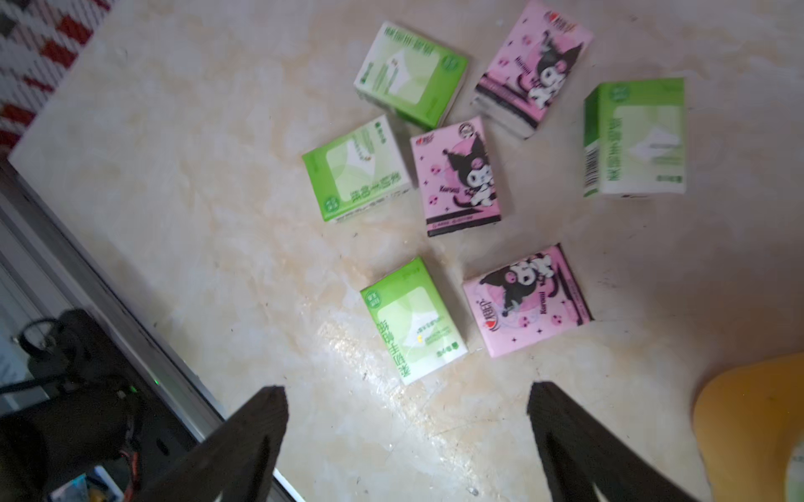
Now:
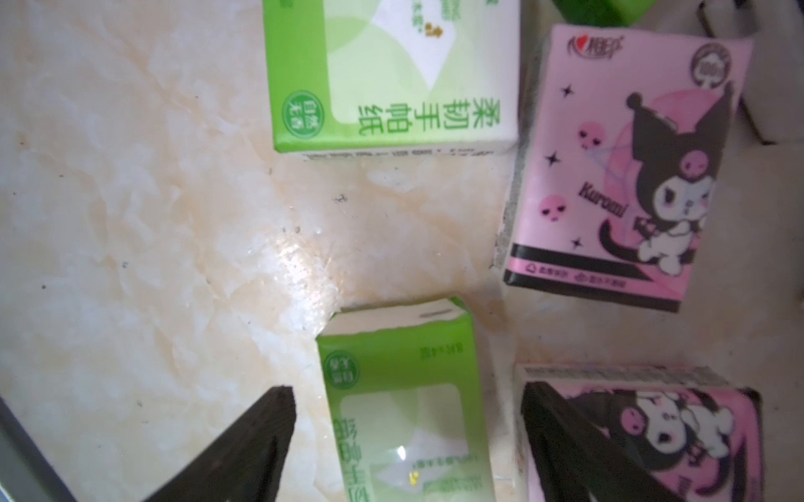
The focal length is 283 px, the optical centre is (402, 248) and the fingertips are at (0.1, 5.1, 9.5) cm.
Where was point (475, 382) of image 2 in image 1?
[429, 282]
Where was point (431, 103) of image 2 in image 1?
[375, 181]
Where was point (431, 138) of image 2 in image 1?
[379, 193]
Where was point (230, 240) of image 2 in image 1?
[311, 273]
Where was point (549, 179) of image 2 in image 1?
[427, 190]
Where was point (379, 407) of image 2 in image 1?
[393, 309]
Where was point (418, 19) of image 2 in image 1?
[361, 157]
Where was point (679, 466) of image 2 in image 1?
[537, 288]
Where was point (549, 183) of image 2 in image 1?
[428, 191]
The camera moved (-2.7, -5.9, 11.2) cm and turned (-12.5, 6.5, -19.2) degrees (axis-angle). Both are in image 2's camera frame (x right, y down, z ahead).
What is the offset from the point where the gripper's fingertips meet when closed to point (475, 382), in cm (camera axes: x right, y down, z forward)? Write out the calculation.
Match in image 1: (429, 282)
Lens distortion: small
Without the rotation = (429, 282) rotated by (12.5, -6.5, 19.2) degrees = (395, 223)
Shift in y = 223 − 382 = -159 px
Pixels from centre = 223 − 248 = -25 px
Depth = (focal length × move down − pixels from centre × move ahead) ÷ shift = (283 × (-5.9) − (-25) × 11.2) ÷ (-159) = (-1669.7 − (-280)) ÷ (-159) = -1389.7 ÷ (-159) = 8.7 cm
Right of the camera ≈ 2.3 cm
Down from the camera ≈ 3.9 cm
Offset = (right, down, depth) − fingertips = (2.3, 3.9, 8.7) − (0.1, 5.1, 9.5) = (2.2, -1.2, -0.8) cm
Would the fingertips close on that exact spot? maybe
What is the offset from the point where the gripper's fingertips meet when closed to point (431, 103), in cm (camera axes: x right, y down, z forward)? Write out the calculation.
Match in image 1: (375, 181)
Lens distortion: small, but non-square pixels can throw off triangulation
Estimated depth ≈ 7.9 cm
Right of the camera ≈ 0.8 cm
Down from the camera ≈ -3.8 cm
Offset = (right, down, depth) − fingertips = (0.8, -3.8, 7.9) − (0.1, 5.1, 9.5) = (0.7, -8.9, -1.6) cm
Would the fingertips close on that exact spot? no
